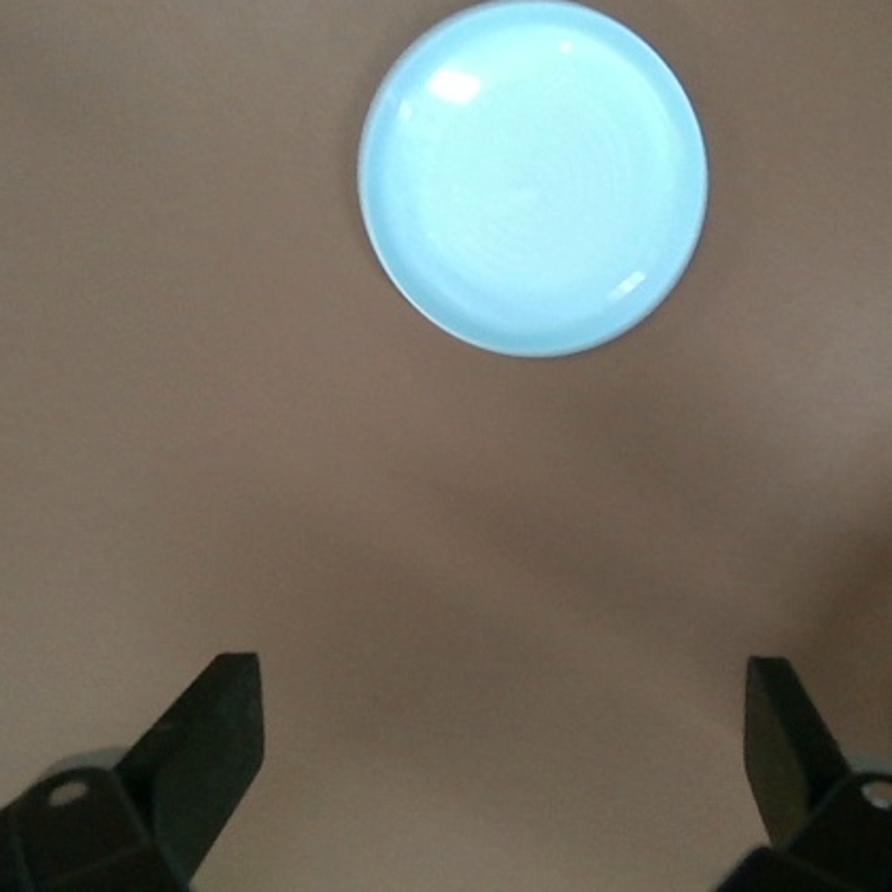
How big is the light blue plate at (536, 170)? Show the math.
Actual size ≈ 18.8 cm
Opposite edges: (407, 51), (658, 302)
Size in pixels = √((658 - 407)² + (302 - 51)²) = 355 px
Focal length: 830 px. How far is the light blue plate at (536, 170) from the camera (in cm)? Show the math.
Distance = focal length × actual size / size in pixels = 830 × 18.8 / 355 = 44.0 cm
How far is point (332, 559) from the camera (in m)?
0.507
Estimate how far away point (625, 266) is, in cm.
46.7
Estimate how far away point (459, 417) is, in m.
0.490
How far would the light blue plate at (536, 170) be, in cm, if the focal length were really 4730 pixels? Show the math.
Distance = focal length × actual size / size in pixels = 4730 × 18.8 / 355 = 250.5 cm
